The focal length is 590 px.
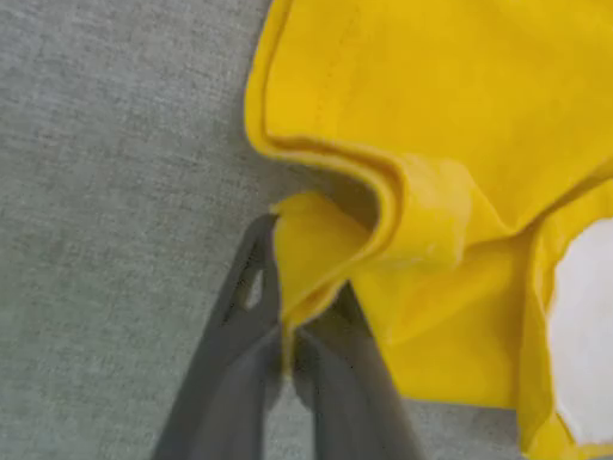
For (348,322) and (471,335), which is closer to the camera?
(348,322)

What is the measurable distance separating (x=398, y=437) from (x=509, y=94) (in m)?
0.09

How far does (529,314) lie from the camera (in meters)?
0.13

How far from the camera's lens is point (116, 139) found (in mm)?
108

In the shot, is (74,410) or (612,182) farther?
(612,182)

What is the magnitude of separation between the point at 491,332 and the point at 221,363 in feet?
0.27

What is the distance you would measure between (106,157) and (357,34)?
0.06m

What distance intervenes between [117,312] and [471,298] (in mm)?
76

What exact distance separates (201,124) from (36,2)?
37mm

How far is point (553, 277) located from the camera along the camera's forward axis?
0.13 m

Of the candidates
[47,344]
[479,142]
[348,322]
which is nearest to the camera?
[348,322]

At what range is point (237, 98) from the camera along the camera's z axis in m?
0.12

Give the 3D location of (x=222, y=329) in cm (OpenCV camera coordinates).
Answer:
(-1.1, 1.3, 7.9)

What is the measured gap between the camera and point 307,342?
0.258ft

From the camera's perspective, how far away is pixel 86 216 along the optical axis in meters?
0.11

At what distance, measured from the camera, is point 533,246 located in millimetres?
131

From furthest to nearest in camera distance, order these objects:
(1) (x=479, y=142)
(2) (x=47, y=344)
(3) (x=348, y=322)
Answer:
1. (1) (x=479, y=142)
2. (2) (x=47, y=344)
3. (3) (x=348, y=322)

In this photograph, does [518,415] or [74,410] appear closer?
[74,410]

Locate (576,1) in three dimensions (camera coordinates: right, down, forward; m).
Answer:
(0.064, -0.054, 0.138)

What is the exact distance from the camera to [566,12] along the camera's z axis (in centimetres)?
13.7

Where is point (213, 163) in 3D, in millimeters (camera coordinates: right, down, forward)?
(-19, -14, 116)

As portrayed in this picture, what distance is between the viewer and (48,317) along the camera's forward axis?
0.357 ft
